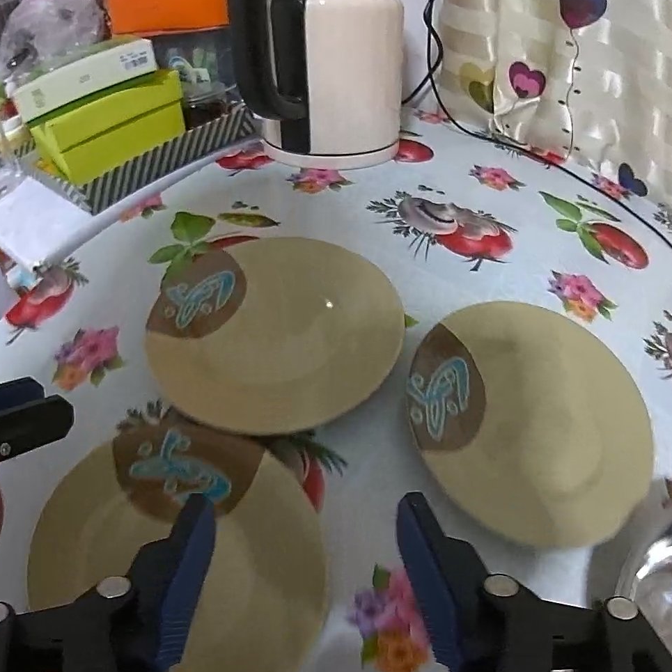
If the cream plate @ (266, 335) were picked up and set down at the green box @ (103, 130), it would have traveled across the image to the left.
direction to move the green box @ (103, 130) to reach the kettle, left or right: right
The way the cream plate @ (266, 335) must go, vertically in the frame, to land at the green box @ (103, 130) is up.
The vertical direction in the picture that takes the kettle to the cream plate @ (266, 335) is down.
